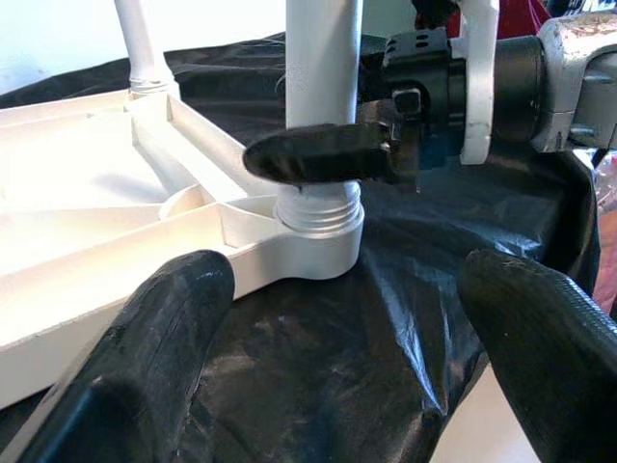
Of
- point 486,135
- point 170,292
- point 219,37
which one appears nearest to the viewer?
point 170,292

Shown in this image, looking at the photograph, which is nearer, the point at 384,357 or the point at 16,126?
the point at 384,357

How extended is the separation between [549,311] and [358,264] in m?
0.160

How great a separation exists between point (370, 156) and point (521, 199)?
7.25 inches

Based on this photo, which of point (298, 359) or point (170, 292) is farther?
point (298, 359)

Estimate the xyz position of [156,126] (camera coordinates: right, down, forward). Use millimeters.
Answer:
(-141, -95, 359)

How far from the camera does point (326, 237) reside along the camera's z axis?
20.5 cm

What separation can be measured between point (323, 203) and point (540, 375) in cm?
14.0

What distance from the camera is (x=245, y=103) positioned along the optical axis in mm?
465

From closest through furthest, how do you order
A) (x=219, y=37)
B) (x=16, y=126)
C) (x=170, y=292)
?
(x=170, y=292) < (x=16, y=126) < (x=219, y=37)

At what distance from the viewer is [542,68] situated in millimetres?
161

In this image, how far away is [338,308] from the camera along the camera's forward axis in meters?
0.202

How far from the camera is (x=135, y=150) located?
34.5 centimetres

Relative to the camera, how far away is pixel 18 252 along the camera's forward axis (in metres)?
0.207

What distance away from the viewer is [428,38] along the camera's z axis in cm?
16.9

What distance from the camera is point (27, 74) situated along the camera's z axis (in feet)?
1.714

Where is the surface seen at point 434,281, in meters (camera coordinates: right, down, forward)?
(0.068, 0.028, 0.218)

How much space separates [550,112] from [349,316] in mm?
128

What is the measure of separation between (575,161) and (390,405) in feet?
0.851

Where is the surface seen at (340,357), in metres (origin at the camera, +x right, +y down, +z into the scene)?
(0.013, 0.057, 0.179)

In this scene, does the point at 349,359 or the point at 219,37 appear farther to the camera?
the point at 219,37

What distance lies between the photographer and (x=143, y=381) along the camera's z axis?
0.060 m

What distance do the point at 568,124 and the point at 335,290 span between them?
13.1cm
